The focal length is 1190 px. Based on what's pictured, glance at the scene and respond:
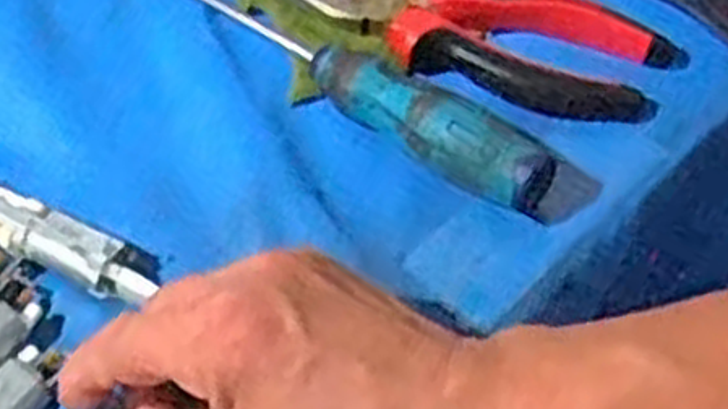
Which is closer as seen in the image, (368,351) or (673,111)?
(368,351)

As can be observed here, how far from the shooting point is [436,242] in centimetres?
44.5

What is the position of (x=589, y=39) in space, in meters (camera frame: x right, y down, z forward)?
(0.096, -0.070, 0.498)

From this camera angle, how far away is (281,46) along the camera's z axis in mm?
492

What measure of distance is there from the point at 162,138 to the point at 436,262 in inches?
4.84

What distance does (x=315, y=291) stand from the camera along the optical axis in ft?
1.165

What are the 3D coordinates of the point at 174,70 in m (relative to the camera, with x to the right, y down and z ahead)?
(-0.079, -0.056, 0.496)

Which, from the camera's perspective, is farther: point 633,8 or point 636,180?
point 633,8

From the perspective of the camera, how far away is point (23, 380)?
40.0 centimetres

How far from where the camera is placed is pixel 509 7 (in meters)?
0.495

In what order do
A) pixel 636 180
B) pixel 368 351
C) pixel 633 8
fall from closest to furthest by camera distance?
pixel 368 351 < pixel 636 180 < pixel 633 8

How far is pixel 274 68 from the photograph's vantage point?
490mm

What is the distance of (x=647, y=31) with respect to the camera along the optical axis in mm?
492

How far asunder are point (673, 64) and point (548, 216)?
0.313ft

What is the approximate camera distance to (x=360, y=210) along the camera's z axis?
1.481ft

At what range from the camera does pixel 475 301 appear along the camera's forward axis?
431 mm

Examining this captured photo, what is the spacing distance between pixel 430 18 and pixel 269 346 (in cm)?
19.2

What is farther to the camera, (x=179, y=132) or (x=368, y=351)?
(x=179, y=132)

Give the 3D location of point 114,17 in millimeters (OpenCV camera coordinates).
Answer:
(-108, -81, 513)

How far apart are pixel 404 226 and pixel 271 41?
104 millimetres

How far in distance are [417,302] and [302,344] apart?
0.098m

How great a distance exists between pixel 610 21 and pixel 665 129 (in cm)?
5.2

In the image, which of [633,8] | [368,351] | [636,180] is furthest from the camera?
[633,8]
